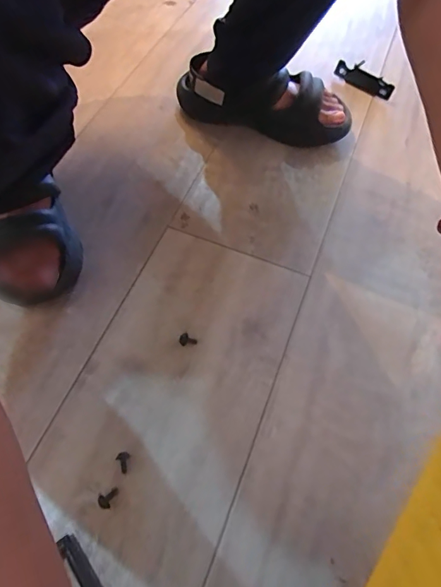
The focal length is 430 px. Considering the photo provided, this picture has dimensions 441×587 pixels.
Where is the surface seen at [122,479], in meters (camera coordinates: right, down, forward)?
(-0.096, 0.182, 0.419)

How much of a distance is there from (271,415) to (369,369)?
0.12 metres

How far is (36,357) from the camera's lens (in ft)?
1.59

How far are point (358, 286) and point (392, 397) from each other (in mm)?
144

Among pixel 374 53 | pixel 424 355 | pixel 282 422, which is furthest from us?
pixel 374 53

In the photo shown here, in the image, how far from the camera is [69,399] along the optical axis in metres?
0.46

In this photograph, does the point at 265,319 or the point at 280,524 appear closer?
the point at 280,524

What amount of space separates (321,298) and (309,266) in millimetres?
48

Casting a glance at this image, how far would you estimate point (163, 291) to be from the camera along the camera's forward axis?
0.53 metres

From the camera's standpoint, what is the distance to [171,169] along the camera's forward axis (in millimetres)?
627

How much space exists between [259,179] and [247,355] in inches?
10.90

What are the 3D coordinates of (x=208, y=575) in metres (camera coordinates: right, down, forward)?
(-0.010, 0.252, 0.385)

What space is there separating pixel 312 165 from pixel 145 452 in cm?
46.2

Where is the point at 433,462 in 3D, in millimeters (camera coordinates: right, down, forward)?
(114, 90, 228)

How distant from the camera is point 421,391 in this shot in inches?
18.83

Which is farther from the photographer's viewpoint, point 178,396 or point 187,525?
point 178,396

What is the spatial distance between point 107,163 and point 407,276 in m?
0.45

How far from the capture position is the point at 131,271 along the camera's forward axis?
54.1 cm

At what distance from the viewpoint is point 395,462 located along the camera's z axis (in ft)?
1.43

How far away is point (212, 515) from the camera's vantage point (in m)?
0.41

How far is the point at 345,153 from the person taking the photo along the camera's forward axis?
657mm

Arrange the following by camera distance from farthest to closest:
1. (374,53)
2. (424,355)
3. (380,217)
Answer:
1. (374,53)
2. (380,217)
3. (424,355)
